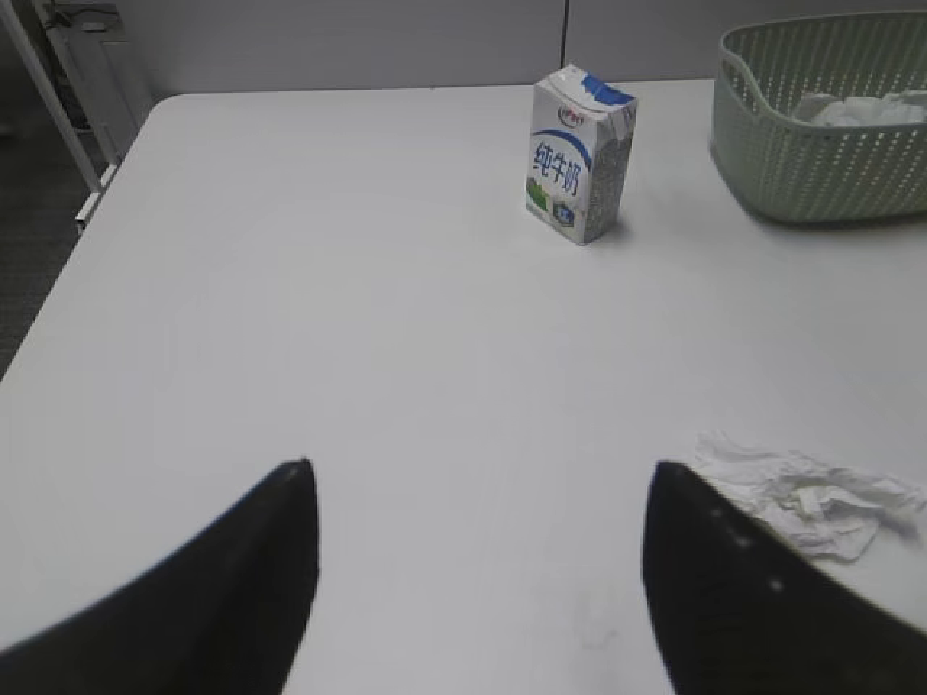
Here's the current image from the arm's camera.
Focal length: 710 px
**from the fingertips to the loose wad, what's the x, y, z offset in m? axes are x right, y down, z forward.**
[0.169, 0.051, 0.245]

